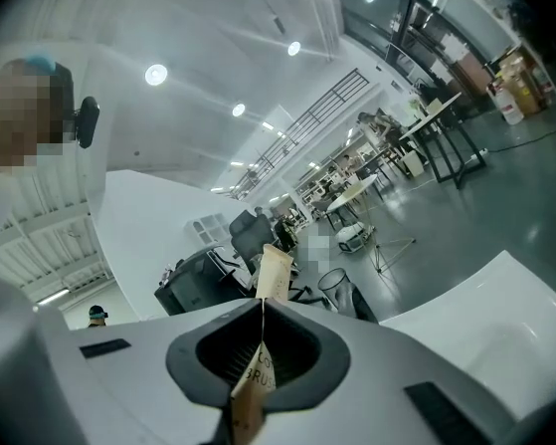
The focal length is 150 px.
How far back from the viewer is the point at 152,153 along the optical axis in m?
4.33

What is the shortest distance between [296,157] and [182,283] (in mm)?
6006

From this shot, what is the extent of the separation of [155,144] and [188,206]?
3462 millimetres

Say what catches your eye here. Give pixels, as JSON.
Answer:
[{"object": "box", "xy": [273, 273]}]

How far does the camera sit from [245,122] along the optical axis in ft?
18.89

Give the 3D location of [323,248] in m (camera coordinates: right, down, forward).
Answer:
(0.840, 0.470, 2.696)

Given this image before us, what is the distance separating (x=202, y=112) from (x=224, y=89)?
1.14m

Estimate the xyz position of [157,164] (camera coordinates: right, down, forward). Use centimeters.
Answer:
(-490.4, -242.4, 489.9)

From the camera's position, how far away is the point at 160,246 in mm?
2153

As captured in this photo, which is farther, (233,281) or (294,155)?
(294,155)

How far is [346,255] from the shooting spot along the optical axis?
6.159 ft

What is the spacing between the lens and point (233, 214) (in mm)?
4306

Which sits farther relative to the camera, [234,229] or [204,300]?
[234,229]

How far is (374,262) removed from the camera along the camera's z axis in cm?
133.9

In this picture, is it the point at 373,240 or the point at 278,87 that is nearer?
the point at 373,240

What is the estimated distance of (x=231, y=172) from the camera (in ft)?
23.92

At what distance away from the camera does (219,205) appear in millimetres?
4121

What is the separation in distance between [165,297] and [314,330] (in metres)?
2.18
